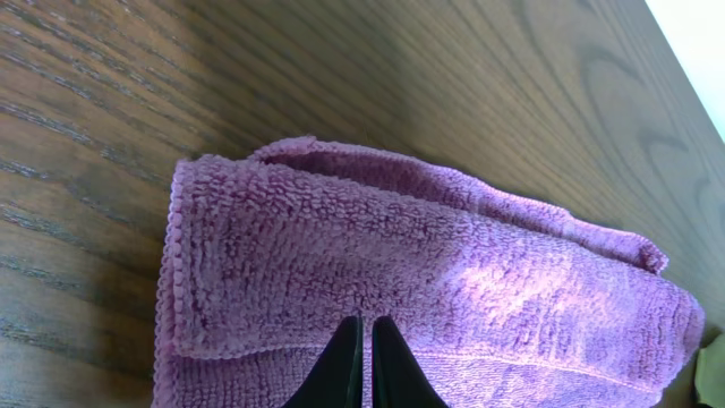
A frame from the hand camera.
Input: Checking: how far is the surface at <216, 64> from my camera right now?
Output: 10.7 centimeters
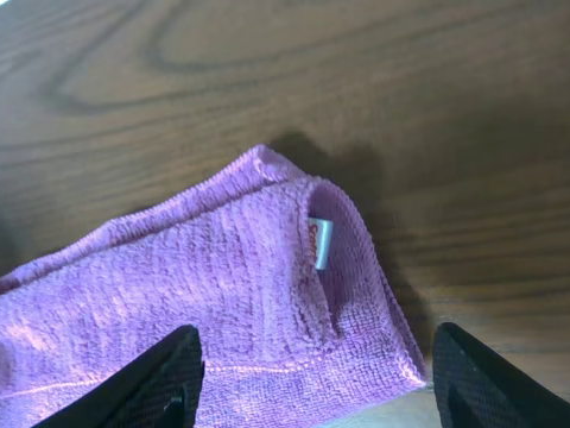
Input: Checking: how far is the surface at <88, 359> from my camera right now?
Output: 19.5 centimeters
